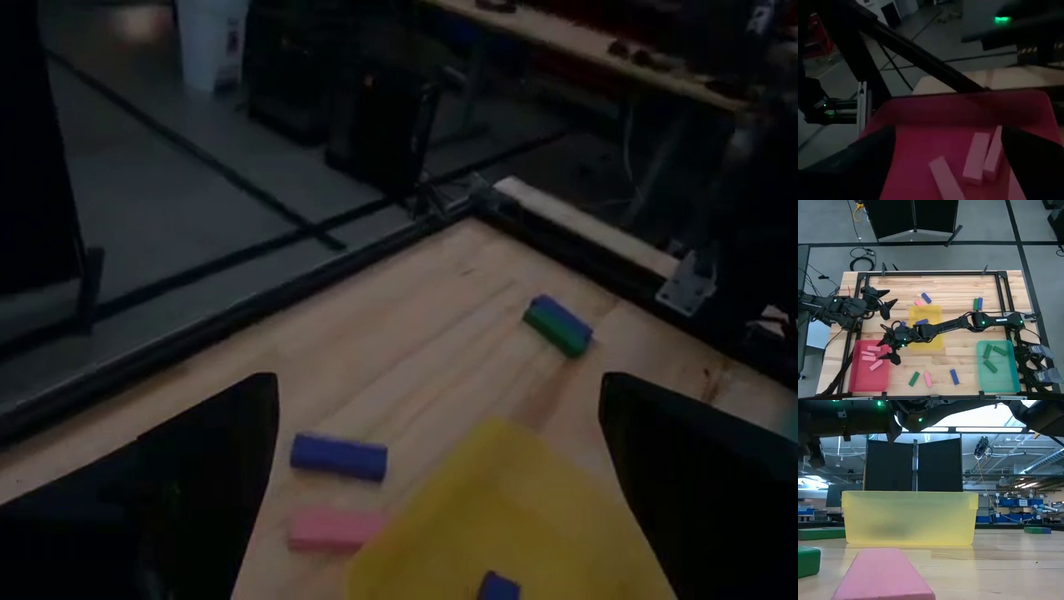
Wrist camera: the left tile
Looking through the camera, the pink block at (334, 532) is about 382 mm away.
